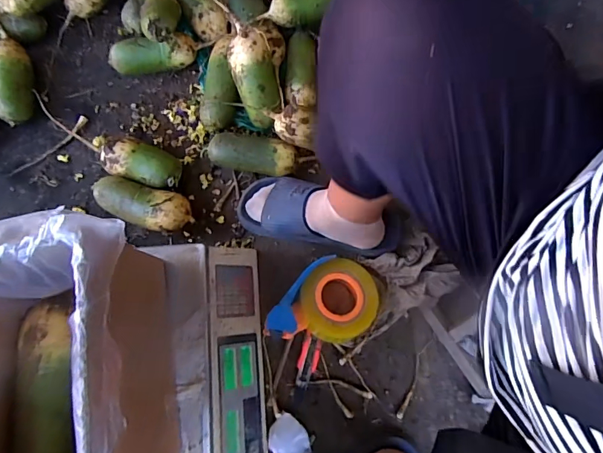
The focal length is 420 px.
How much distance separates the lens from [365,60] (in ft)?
1.09

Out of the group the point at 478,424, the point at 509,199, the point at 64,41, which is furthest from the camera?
the point at 64,41

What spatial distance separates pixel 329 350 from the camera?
68.9 cm

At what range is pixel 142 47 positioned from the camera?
719 mm

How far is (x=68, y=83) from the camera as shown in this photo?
76.5 centimetres

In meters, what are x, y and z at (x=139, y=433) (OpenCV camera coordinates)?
(-0.181, 0.229, 0.483)

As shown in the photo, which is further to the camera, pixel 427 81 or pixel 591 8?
pixel 591 8

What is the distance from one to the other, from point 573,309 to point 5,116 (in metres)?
0.84

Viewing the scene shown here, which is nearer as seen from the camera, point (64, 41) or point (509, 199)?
point (509, 199)

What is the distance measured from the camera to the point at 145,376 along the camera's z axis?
54.4cm

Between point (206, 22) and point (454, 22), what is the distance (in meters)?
0.56

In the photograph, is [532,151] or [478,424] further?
[478,424]

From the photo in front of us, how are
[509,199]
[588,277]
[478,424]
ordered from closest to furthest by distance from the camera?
[588,277] < [509,199] < [478,424]

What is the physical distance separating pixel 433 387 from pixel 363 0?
59.3 cm

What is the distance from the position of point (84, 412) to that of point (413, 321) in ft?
1.68

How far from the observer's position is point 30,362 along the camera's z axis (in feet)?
1.47

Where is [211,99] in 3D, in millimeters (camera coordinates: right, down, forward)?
(-154, -217, 704)

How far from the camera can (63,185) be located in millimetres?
730

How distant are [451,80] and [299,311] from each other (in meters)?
0.44

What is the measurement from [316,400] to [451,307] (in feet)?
0.87

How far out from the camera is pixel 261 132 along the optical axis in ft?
2.49

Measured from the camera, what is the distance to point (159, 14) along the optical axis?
655 millimetres

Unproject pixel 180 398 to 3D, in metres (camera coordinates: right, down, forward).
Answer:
(-0.162, 0.228, 0.578)
